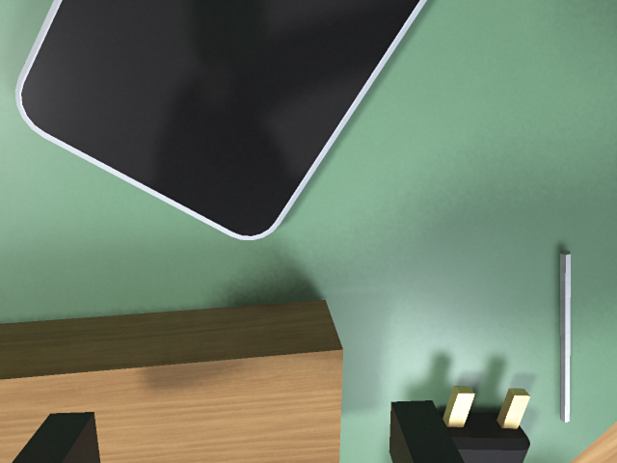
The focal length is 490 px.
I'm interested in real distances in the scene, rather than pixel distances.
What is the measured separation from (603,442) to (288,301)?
0.510 feet

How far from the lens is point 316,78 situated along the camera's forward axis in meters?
0.127

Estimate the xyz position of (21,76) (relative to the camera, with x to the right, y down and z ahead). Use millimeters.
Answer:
(-69, -37, 117)

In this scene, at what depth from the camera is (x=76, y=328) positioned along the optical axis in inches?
5.72

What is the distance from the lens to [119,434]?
13.5 centimetres

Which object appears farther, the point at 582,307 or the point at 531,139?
the point at 582,307

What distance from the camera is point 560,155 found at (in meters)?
0.154

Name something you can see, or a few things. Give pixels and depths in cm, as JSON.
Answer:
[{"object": "charger", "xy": [487, 427], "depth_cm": 17.9}, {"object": "block", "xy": [181, 383], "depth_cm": 13.2}]

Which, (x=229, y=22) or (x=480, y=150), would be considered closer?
(x=229, y=22)

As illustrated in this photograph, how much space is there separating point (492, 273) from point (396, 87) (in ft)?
0.239

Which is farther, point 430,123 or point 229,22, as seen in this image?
point 430,123

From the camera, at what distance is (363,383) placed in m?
0.177

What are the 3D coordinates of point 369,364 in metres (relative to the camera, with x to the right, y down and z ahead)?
(0.022, 0.047, 0.174)

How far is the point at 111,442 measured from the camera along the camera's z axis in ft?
0.446

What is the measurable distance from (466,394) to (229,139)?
0.119 metres

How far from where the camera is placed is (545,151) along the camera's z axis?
6.02 inches

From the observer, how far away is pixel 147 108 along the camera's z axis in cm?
12.3

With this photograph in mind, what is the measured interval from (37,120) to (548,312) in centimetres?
17.3
